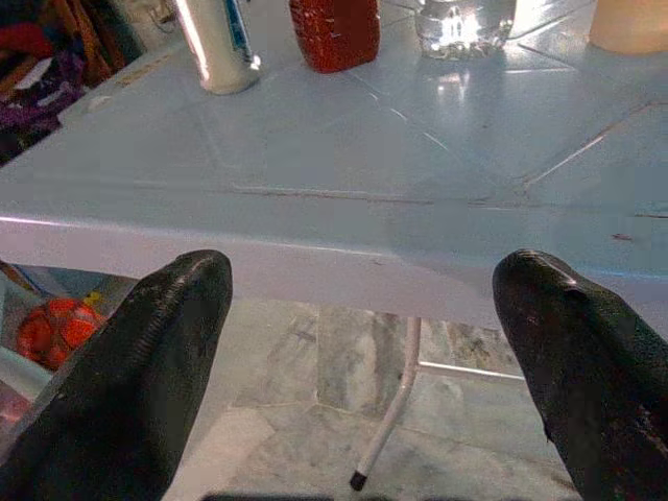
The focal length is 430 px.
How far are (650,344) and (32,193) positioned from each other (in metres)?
0.310

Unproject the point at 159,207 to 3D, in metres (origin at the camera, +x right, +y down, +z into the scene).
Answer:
(-0.092, -0.024, 0.220)

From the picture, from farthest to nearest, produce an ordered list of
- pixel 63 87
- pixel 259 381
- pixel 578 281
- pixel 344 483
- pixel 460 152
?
1. pixel 63 87
2. pixel 259 381
3. pixel 344 483
4. pixel 460 152
5. pixel 578 281

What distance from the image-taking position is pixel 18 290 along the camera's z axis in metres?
1.059

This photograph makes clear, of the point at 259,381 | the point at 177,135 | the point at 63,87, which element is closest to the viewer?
the point at 177,135

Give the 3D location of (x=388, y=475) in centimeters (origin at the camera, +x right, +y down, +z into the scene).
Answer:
(9.8, 41.7, 80.1)

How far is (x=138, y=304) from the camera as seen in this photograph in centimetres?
7.0

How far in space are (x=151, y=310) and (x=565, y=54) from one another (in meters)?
0.307

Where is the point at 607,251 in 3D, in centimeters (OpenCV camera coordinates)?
(9.6, -0.1, 15.1)

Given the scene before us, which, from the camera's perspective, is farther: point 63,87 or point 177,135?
point 63,87

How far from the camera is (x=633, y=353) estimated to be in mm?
61

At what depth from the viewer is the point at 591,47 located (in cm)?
27.5

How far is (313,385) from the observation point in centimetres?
97.1

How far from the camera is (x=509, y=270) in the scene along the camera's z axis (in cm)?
9.6

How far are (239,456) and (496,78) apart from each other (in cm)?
87.7

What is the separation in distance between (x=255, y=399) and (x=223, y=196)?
0.852 meters

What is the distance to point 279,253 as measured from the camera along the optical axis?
0.612ft

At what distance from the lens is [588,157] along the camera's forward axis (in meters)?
0.197

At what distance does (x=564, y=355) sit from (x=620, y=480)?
0.063 ft

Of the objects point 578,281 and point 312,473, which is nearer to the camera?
point 578,281

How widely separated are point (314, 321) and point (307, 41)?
0.873 metres

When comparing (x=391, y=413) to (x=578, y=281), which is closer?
(x=578, y=281)

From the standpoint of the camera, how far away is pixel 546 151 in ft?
0.669
